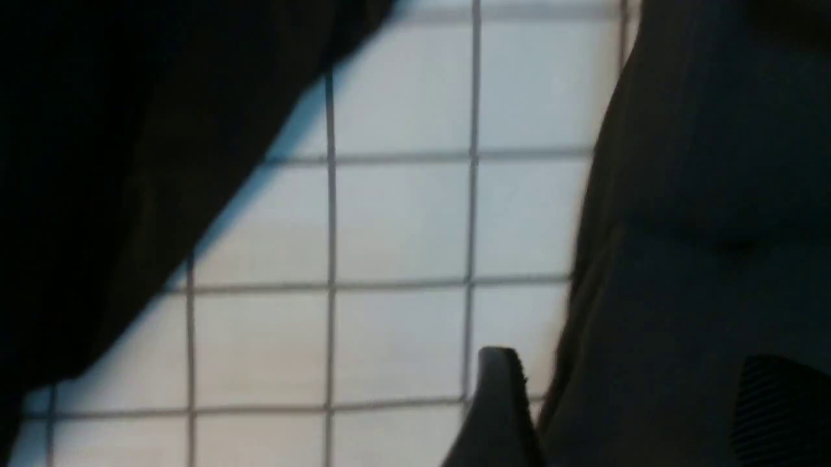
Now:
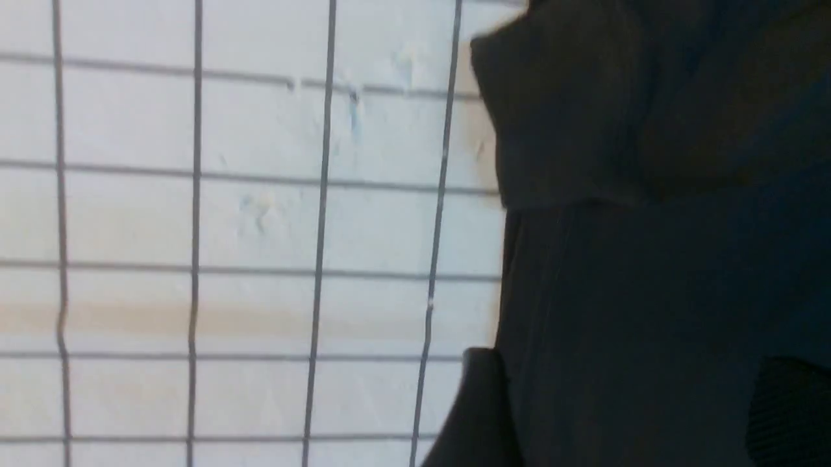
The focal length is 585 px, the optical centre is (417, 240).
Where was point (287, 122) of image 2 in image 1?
out of view
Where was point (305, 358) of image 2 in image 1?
out of view
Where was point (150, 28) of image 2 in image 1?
out of view
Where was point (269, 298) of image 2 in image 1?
out of view
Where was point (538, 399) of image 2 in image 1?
out of view
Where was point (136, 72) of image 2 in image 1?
out of view
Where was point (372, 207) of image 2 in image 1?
out of view
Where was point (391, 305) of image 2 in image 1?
out of view
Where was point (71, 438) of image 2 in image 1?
out of view
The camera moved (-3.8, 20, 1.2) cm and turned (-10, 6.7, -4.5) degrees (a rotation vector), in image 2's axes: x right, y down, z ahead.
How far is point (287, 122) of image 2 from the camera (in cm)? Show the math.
Match in image 1: out of view, so can't triangulate
Depth by eye ≈ 21.9 cm
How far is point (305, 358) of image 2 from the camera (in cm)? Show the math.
Match in image 1: out of view, so can't triangulate
Depth by eye ≈ 24.4 cm
